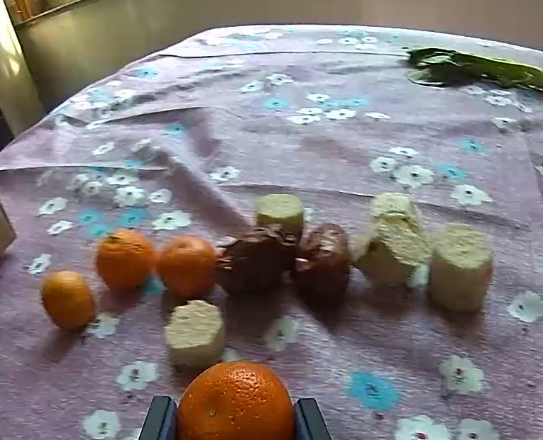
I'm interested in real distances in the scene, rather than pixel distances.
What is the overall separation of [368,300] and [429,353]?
0.140 ft

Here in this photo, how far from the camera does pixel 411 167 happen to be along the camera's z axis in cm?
30.3

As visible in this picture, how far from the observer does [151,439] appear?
8.6cm

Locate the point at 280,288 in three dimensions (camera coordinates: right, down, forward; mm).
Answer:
(5, 34, 214)

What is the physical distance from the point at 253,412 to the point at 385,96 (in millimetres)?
382

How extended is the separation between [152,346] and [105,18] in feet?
5.826

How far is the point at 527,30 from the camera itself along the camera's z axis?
3.219 ft

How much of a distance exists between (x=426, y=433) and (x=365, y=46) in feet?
1.752

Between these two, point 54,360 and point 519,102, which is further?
point 519,102

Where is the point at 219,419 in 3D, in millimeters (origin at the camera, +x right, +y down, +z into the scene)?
(-12, 49, 99)

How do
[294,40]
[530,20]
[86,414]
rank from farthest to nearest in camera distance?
[530,20]
[294,40]
[86,414]

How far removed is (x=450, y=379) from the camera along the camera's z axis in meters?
0.170

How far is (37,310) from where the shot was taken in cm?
24.2

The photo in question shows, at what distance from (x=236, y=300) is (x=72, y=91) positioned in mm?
2032

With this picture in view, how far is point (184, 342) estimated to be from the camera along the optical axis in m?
0.190

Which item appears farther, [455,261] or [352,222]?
[352,222]

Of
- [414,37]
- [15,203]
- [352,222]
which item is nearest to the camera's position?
[352,222]

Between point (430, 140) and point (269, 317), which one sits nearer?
point (269, 317)

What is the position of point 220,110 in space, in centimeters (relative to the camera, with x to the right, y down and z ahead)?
(-4.8, -10.8, 41.8)

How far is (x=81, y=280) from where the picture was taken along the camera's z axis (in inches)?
8.70

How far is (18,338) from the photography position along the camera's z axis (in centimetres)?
22.5

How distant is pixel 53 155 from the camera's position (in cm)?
43.8

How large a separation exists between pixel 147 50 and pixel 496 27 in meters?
1.265
